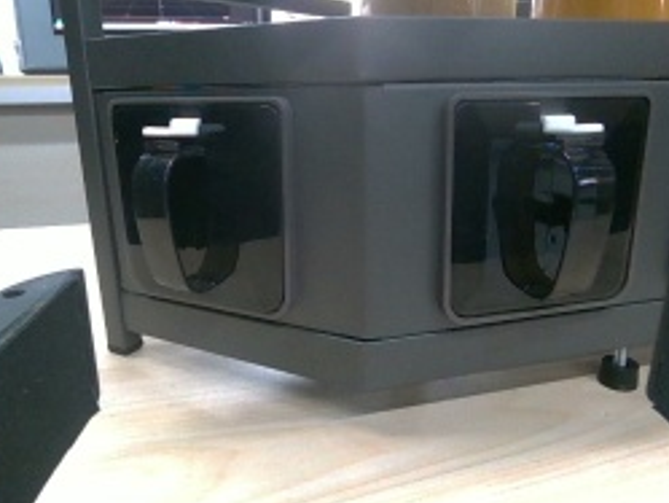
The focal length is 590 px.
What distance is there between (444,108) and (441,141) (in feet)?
0.035

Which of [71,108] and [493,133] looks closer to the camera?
[493,133]

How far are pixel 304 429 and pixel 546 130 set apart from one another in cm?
13.8

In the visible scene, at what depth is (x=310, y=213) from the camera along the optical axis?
8.07 inches

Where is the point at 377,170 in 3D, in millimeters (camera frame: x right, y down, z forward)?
(14, -26, 193)

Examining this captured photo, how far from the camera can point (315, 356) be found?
0.216 meters

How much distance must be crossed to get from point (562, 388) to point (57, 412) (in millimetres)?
216

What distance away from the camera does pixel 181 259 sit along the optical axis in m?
0.215

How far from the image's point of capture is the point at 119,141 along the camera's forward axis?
0.235m

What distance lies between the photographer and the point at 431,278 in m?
0.210

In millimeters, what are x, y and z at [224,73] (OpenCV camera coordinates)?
(-39, -63, 207)

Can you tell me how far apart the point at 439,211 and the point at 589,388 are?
108 mm

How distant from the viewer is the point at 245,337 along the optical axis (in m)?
0.232

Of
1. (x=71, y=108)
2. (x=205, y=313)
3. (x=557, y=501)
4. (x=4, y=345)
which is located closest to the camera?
(x=4, y=345)

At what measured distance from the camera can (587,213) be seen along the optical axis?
200mm

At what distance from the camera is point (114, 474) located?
0.189m

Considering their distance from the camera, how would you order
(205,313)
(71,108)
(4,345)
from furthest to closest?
(71,108), (205,313), (4,345)

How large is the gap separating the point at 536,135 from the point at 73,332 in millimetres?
171

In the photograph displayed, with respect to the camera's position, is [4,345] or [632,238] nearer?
[4,345]

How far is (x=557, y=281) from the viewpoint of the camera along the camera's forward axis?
0.672 feet

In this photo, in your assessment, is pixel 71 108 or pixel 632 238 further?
pixel 71 108

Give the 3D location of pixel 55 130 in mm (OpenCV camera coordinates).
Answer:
(-696, -301, 1426)

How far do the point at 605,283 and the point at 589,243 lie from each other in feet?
0.131
